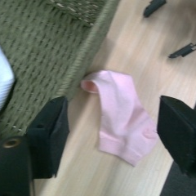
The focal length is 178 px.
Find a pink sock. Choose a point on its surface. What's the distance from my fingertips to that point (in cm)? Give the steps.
Where the fingertips would meet: pixel (111, 109), depth ≈ 11.4 cm
Pink sock: pixel (123, 118), depth ≈ 27.5 cm
Forward = object depth - fingertip depth = 27.5 - 11.4 = 16.1 cm
Right of the fingertips ≈ 3.3 cm
Down from the fingertips ≈ 2.5 cm
Total distance = √(forward² + right² + down²) = √(16.1² + 3.3² + 2.5²) = 16.6 cm
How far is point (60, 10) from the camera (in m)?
0.273
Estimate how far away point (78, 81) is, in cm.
21.6
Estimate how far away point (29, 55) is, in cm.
25.6
